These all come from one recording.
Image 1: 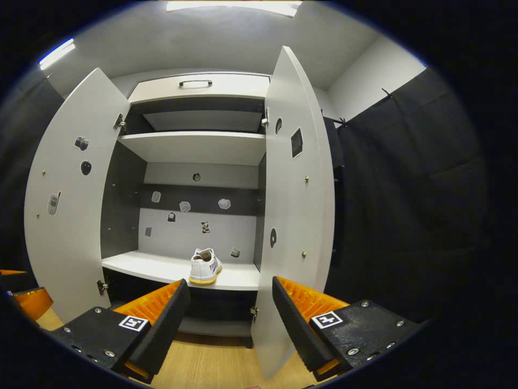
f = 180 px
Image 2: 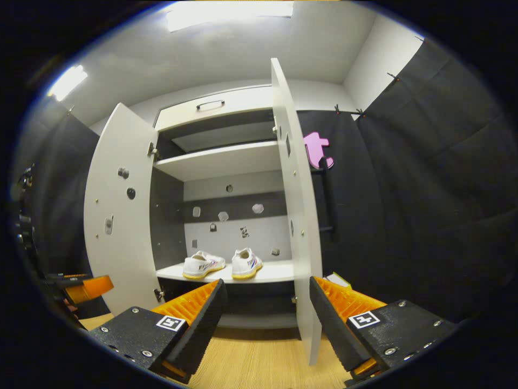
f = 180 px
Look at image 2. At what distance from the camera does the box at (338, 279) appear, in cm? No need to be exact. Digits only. 54
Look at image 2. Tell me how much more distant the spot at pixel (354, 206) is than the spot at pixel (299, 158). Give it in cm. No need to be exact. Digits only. 62
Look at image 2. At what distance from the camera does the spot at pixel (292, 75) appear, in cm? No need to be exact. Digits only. 172
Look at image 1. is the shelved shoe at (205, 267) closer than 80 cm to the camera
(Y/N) Y
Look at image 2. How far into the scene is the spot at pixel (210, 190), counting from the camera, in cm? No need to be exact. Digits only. 83
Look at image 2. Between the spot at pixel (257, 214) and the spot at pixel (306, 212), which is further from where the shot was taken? spot at pixel (257, 214)
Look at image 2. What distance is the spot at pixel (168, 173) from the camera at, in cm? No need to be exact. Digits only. 69
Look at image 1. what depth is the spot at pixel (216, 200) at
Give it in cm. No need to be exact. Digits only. 70
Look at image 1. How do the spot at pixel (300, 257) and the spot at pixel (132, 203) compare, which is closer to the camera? spot at pixel (300, 257)
